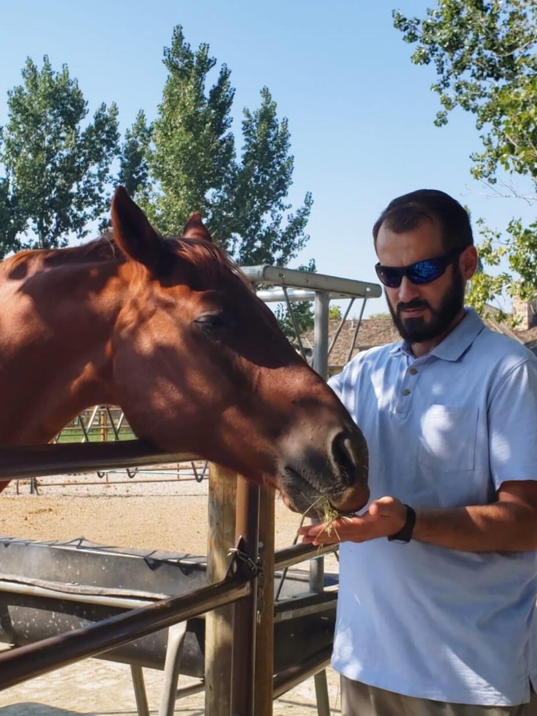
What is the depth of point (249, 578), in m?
2.14
